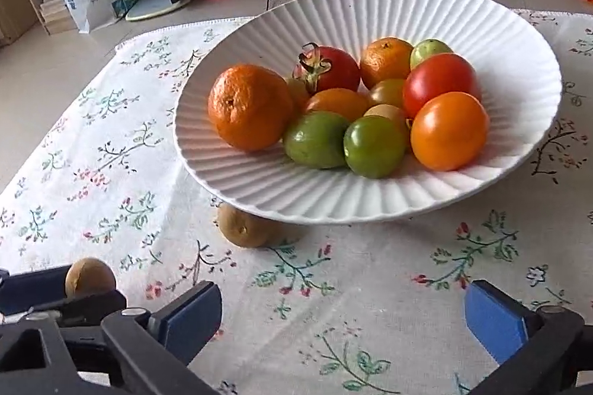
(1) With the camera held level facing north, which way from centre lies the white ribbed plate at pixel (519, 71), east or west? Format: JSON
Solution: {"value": "east"}
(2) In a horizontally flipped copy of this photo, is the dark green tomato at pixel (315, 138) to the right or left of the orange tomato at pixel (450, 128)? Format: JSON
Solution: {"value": "right"}
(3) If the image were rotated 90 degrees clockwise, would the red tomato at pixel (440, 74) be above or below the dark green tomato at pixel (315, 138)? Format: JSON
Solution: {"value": "below"}
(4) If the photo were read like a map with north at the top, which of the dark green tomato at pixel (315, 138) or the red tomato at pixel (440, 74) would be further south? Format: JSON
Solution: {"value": "the dark green tomato"}
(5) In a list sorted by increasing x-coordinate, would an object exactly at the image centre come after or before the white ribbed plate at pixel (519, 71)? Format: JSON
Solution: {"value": "before"}
